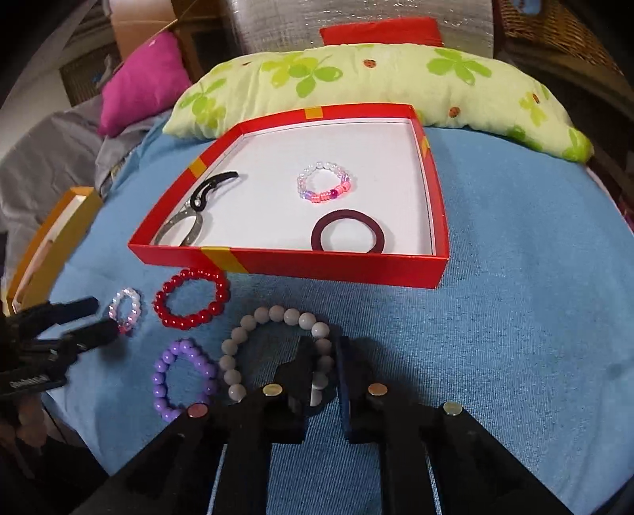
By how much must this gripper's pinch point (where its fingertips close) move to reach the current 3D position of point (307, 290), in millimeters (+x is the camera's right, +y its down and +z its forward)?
(-9, -29, 20)

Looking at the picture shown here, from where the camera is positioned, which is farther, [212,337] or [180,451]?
[212,337]

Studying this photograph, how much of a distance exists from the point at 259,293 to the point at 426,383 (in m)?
0.11

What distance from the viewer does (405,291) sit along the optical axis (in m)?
0.14

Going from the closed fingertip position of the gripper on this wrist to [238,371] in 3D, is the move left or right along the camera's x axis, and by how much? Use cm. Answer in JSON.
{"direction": "left", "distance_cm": 4.7}

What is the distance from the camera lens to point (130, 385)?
130 mm

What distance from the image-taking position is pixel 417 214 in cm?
16.6

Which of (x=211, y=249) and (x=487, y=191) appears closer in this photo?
(x=211, y=249)

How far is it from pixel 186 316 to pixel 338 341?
0.348ft

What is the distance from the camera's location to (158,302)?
15.8 centimetres

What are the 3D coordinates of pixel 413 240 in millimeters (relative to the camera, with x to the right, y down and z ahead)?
(62, -26, 155)

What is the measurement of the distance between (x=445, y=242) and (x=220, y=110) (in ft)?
1.34

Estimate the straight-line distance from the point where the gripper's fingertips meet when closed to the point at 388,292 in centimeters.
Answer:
4.9

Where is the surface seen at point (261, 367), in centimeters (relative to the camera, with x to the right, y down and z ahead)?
(-3.3, 4.9, 12.6)

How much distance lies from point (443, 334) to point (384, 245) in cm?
6.7

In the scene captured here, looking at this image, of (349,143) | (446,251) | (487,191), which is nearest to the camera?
(446,251)

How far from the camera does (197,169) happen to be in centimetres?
25.9

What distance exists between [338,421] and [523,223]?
21.1 centimetres

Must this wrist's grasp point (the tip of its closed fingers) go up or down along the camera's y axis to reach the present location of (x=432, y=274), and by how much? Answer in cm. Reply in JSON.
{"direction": "up", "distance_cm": 3.9}

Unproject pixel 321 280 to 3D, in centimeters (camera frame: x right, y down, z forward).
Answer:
(0.0, 0.1, 15.1)

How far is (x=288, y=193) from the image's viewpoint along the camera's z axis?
20.5 centimetres

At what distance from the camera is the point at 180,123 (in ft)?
1.09

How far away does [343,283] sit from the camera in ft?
0.48

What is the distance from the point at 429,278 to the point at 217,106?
42.1 centimetres

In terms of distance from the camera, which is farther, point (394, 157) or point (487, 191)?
point (394, 157)

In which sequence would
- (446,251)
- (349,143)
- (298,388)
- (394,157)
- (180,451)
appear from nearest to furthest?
(180,451) < (298,388) < (446,251) < (394,157) < (349,143)

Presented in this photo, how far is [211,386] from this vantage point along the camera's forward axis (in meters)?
0.12
